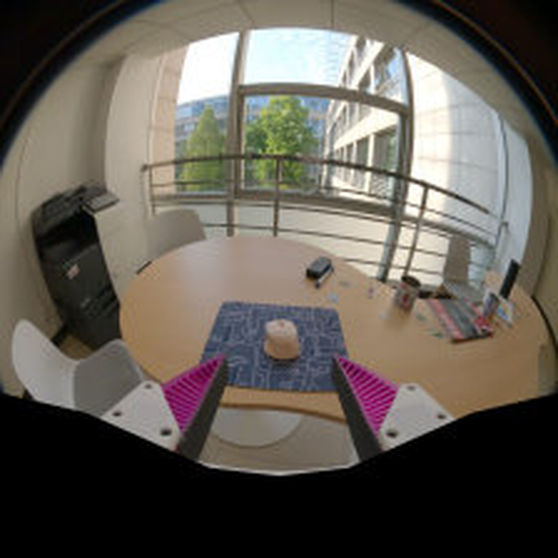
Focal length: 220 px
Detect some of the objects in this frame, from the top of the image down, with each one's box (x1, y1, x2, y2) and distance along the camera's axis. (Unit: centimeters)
white cabinet: [85, 202, 135, 301], 103.5 cm
white chair: [149, 209, 207, 262], 118.5 cm
white chair: [433, 234, 483, 304], 131.4 cm
patterned mug: [394, 277, 421, 309], 54.7 cm
blue patterned mouse pad: [202, 301, 349, 391], 47.5 cm
white computer mouse: [264, 319, 299, 361], 41.3 cm

